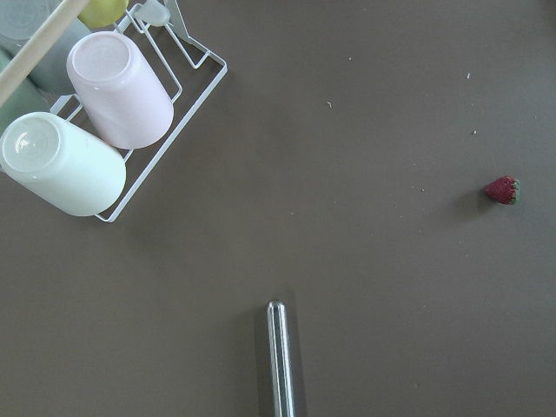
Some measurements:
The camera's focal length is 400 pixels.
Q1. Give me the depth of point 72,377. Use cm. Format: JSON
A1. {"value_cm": 43.3}

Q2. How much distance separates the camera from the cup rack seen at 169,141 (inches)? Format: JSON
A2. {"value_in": 18.4}

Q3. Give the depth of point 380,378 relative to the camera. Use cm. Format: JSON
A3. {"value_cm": 44.6}

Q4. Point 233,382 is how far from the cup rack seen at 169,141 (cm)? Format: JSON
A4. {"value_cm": 27.9}

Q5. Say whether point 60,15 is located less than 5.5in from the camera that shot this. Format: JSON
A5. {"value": false}

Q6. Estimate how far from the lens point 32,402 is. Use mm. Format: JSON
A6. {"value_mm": 429}

